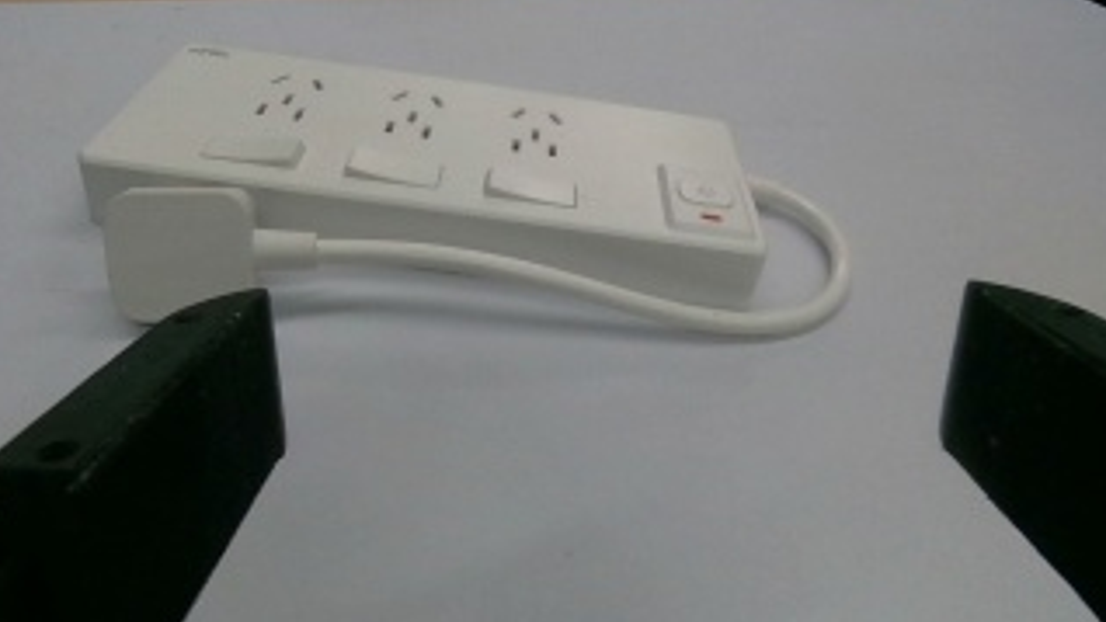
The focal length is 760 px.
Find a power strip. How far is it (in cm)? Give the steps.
Location: (579, 185)
Edge pixels: (106, 126), (757, 216)
Apparent span = √((757 − 106)² + (216 − 126)²) = 657 px
Physical span ≈ 21.2 cm
Depth = focal length × physical span / apparent span = 760 × 21.2 / 657 = 24.5 cm
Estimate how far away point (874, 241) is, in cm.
29.5
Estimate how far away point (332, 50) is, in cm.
35.6
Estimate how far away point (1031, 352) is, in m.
0.083
